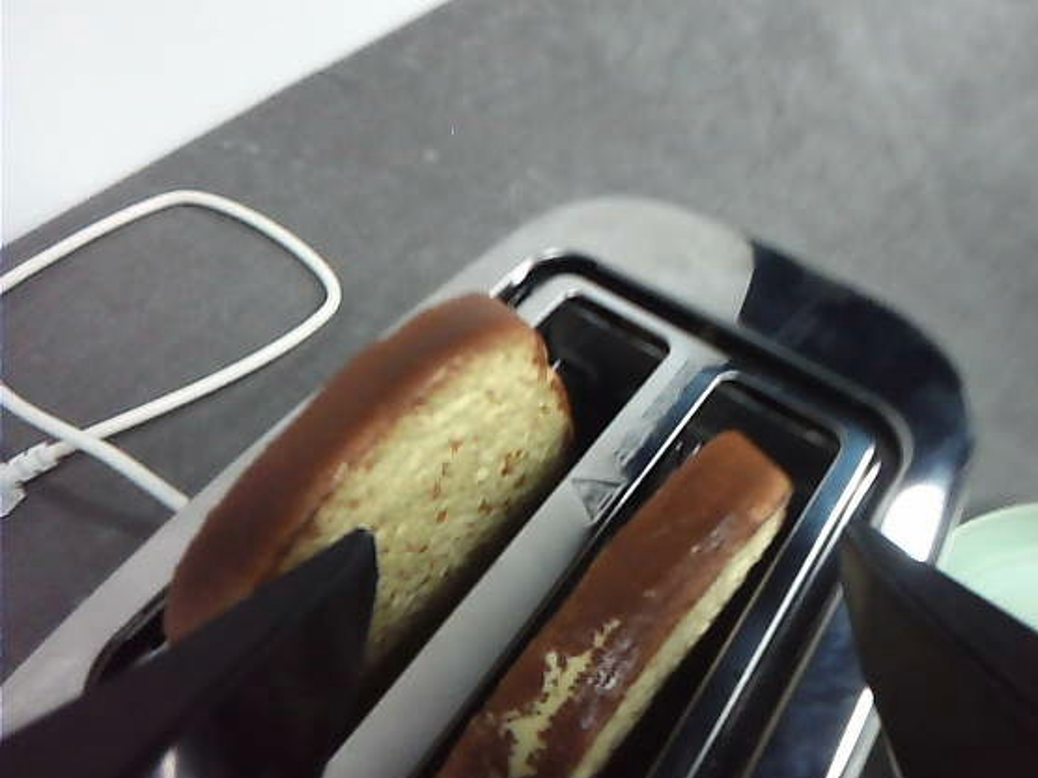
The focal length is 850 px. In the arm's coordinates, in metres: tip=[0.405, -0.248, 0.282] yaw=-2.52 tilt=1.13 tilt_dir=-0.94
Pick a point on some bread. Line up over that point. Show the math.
Bread: at (654, 590)
Where the gripper would land: (623, 640)
Offset right in the picture ≈ 0.005 m
Offset up in the picture ≈ 0.009 m
Picture right, in the arm's axes = (cos(yaw), sin(yaw)) = (cos(-2.52), sin(-2.52)) = (-0.813, -0.582)
Picture up, in the arm's axes = (-sin(yaw), cos(yaw)) = (0.582, -0.813)
Move = offset right · picture right + offset up · picture up = 0.005 · (-0.813, -0.582) + 0.009 · (0.582, -0.813) = (0.001, -0.010) m
Target = tip + move = (0.405, -0.248) + (0.001, -0.010) = (0.406, -0.258) m
Distance to move = √(0.001² + (-0.010)²) = 0.010 m
Already lined up (within 0.02 m)? 0.010 < 0.02, so yes
